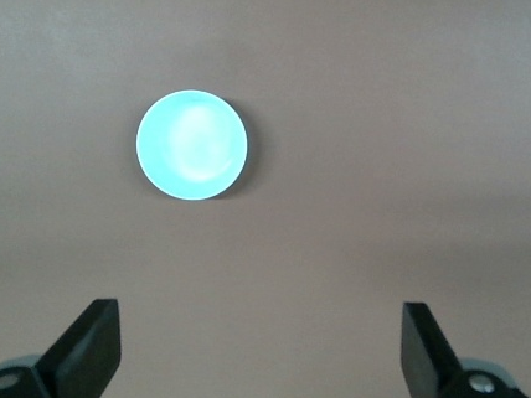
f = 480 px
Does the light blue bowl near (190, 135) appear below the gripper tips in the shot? No.
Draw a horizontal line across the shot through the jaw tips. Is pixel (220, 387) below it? Yes.
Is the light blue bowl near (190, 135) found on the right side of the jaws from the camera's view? No.
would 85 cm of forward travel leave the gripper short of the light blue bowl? No.
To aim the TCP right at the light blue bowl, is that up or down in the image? Up.
